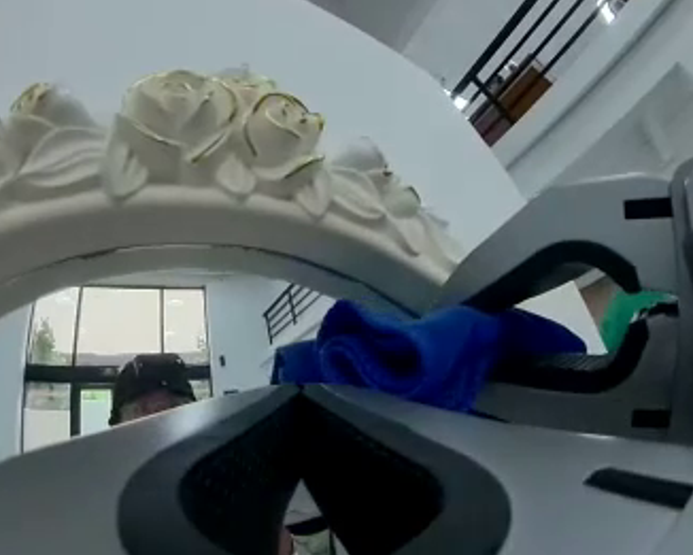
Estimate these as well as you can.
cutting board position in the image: Not visible.
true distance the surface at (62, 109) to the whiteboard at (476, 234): Not in frame.
